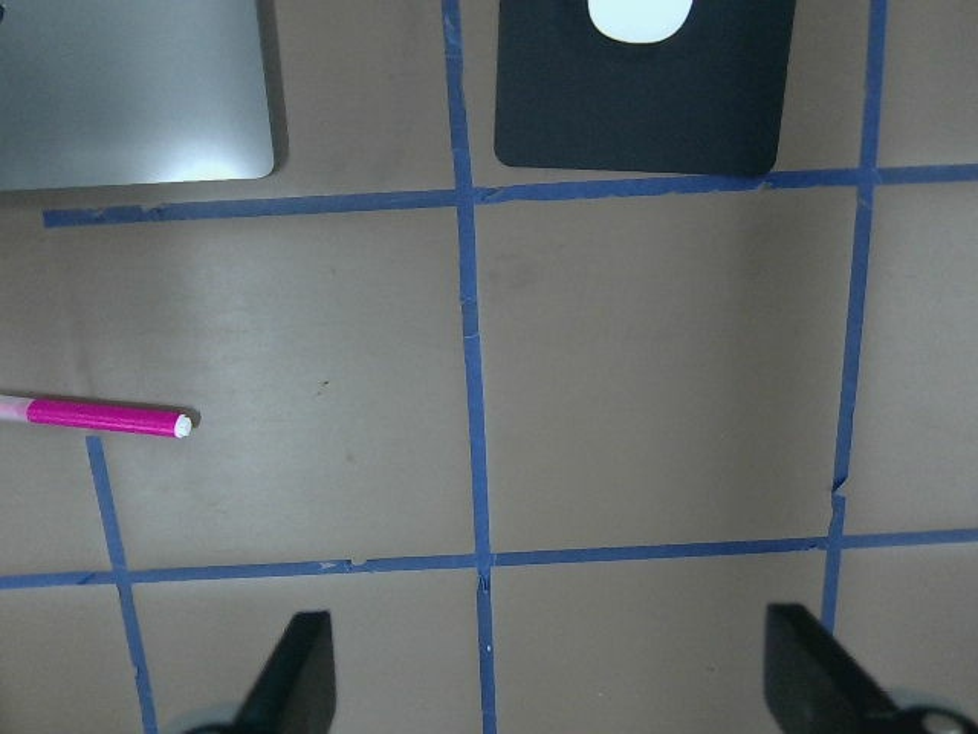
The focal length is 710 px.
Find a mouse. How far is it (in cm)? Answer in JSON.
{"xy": [630, 22], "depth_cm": 38.6}
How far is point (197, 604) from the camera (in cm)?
48.8
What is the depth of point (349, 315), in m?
0.438
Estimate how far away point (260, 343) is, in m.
0.442
